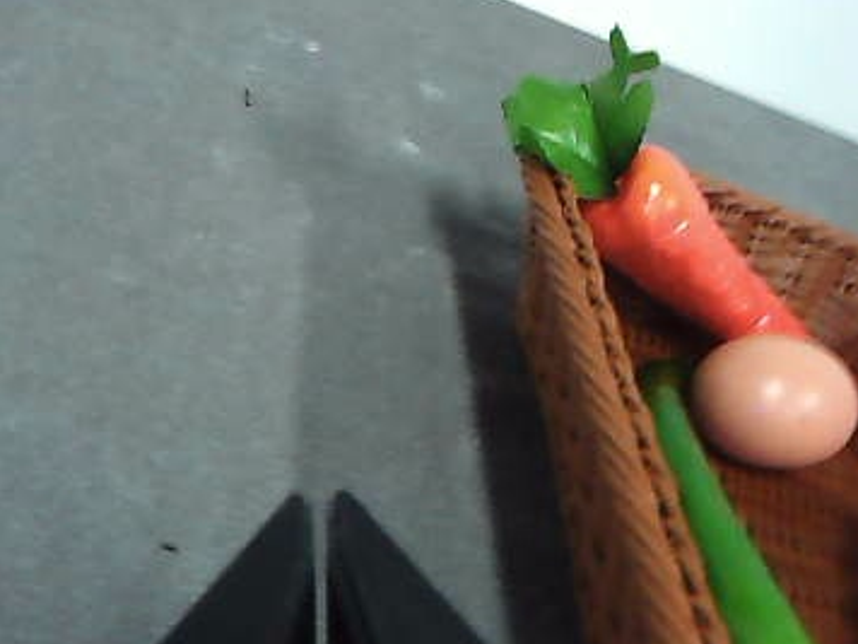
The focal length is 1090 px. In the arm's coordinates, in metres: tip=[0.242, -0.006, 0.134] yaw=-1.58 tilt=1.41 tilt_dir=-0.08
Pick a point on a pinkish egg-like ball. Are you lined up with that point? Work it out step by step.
Pinkish egg-like ball: at (779, 399)
Spot straight below the gripper: below the picture
Offset right in the picture ≈ 0.187 m
Offset up in the picture ≈ 0.194 m
Picture right, in the arm's axes = (cos(yaw), sin(yaw)) = (cos(-1.58), sin(-1.58)) = (-0.009, -1.000)
Picture up, in the arm's axes = (-sin(yaw), cos(yaw)) = (1.000, -0.009)
Move = offset right * picture right + offset up * picture up = 0.187 * (-0.009, -1.000) + 0.194 * (1.000, -0.009) = (0.192, -0.189) m
Target = tip + move = (0.242, -0.006) + (0.192, -0.189) = (0.434, -0.195) m
Length of the move = sqrt(0.192^2 + (-0.189)^2) = 0.269 m
Lined up (within 0.02 m)? 0.269 >= 0.02, so no
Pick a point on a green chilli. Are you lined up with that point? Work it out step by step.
Green chilli: at (736, 560)
Spot straight below the gripper: below the picture
Offset right in the picture ≈ 0.144 m
Offset up in the picture ≈ 0.114 m
Picture right, in the arm's axes = (cos(yaw), sin(yaw)) = (cos(-1.58), sin(-1.58)) = (-0.009, -1.000)
Picture up, in the arm's axes = (-sin(yaw), cos(yaw)) = (1.000, -0.009)
Move = offset right * picture right + offset up * picture up = 0.144 * (-0.009, -1.000) + 0.114 * (1.000, -0.009) = (0.113, -0.145) m
Target = tip + move = (0.242, -0.006) + (0.113, -0.145) = (0.355, -0.151) m
Length of the move = sqrt(0.113^2 + (-0.145)^2) = 0.184 m
Lined up (within 0.02 m)? 0.184 >= 0.02, so no
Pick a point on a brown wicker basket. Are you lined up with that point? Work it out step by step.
Brown wicker basket: at (610, 478)
Spot straight below the gripper: below the picture
Offset right in the picture ≈ 0.099 m
Offset up in the picture ≈ 0.111 m
Picture right, in the arm's axes = (cos(yaw), sin(yaw)) = (cos(-1.58), sin(-1.58)) = (-0.009, -1.000)
Picture up, in the arm's axes = (-sin(yaw), cos(yaw)) = (1.000, -0.009)
Move = offset right * picture right + offset up * picture up = 0.099 * (-0.009, -1.000) + 0.111 * (1.000, -0.009) = (0.110, -0.100) m
Target = tip + move = (0.242, -0.006) + (0.110, -0.100) = (0.352, -0.106) m
Length of the move = sqrt(0.110^2 + (-0.100)^2) = 0.149 m
Lined up (within 0.02 m)? 0.149 >= 0.02, so no
